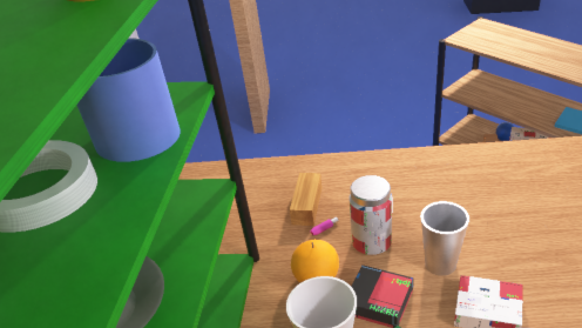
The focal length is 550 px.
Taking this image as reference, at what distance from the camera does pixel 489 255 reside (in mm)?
822

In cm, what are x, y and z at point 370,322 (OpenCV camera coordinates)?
(11.1, 22.2, 75.1)

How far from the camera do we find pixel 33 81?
1.297ft

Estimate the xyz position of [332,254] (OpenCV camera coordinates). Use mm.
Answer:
(61, 131, 792)

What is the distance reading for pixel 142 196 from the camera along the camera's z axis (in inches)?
20.85

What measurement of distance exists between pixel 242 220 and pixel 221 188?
0.246 feet

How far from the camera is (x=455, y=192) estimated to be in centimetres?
95.5

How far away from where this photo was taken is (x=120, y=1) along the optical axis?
0.507m

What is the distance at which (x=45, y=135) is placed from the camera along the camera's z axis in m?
0.353

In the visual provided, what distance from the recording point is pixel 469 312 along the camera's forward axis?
709 mm

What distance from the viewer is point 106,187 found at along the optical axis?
548 millimetres

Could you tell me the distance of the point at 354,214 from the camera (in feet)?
2.679

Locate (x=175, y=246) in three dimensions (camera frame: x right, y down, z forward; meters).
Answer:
(-0.138, 0.101, 0.691)
